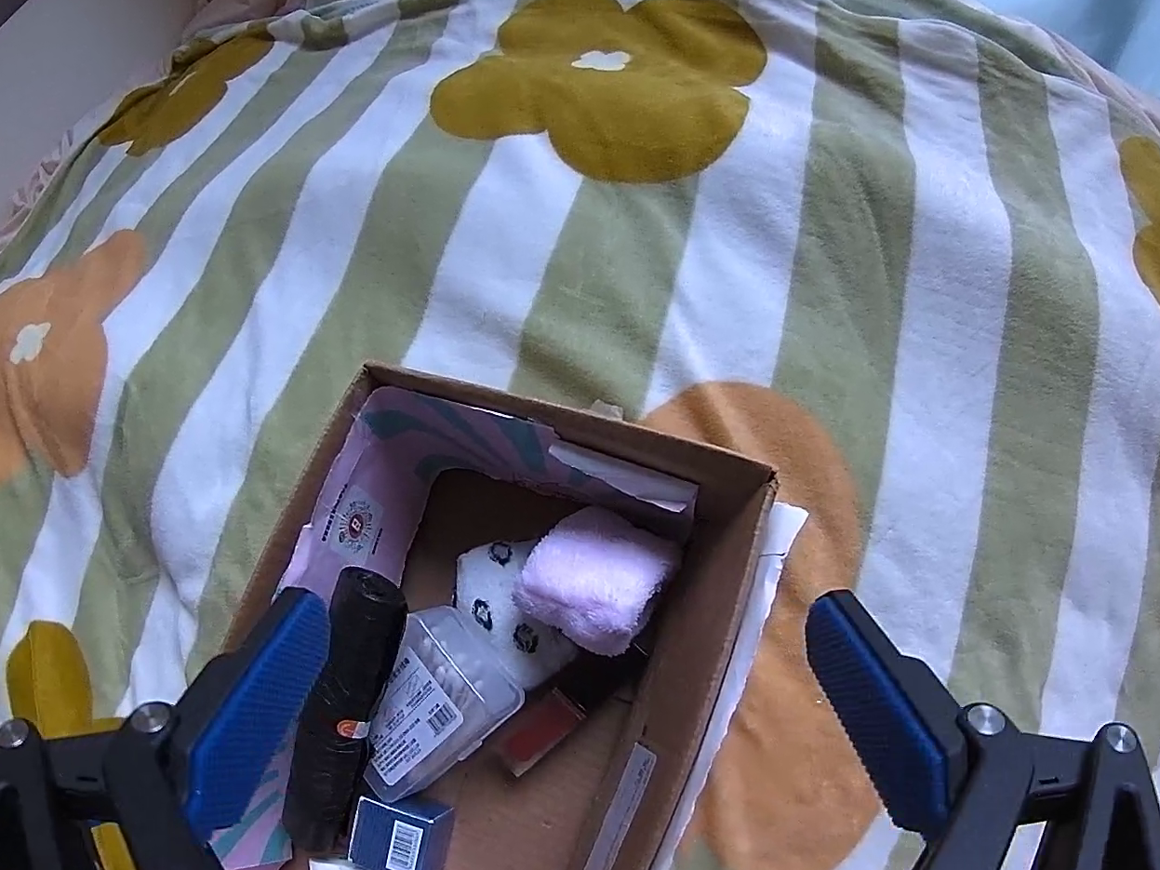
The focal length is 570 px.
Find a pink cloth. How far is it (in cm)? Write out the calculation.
Position in the image: (595, 572)
Endpoints: (538, 544), (649, 607)
Span in pixels = √((649 − 538)² + (607 − 544)²) = 128 px
Physical span ≈ 5.0 cm
Distance = focal length × physical span / span in pixels = 570 × 5.0 / 128 = 22.3 cm
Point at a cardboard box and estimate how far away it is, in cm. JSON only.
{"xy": [574, 833], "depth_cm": 22.2}
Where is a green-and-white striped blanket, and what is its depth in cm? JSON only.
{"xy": [796, 207], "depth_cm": 30.3}
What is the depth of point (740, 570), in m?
0.175
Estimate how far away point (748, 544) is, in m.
0.178
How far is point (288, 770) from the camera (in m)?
0.217
